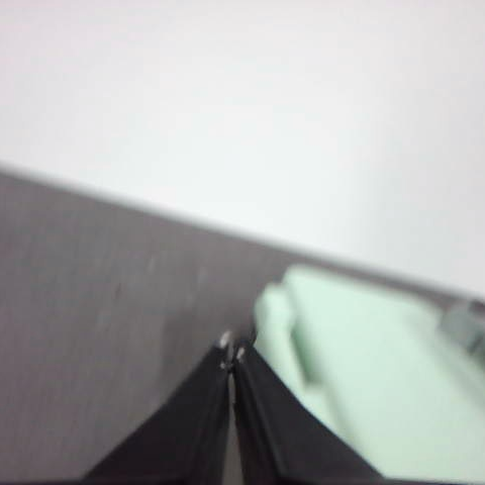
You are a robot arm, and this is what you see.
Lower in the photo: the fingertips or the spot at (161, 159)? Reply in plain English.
In the photo, the fingertips appear lower than the spot at (161, 159).

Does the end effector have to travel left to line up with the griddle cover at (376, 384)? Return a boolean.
false

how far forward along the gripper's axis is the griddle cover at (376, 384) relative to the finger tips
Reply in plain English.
Looking down the gripper's axis, the fingertips are behind the griddle cover at (376, 384) by 5.1 inches.

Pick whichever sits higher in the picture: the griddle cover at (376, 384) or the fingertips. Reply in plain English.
In the picture, the fingertips appear higher than the griddle cover at (376, 384).

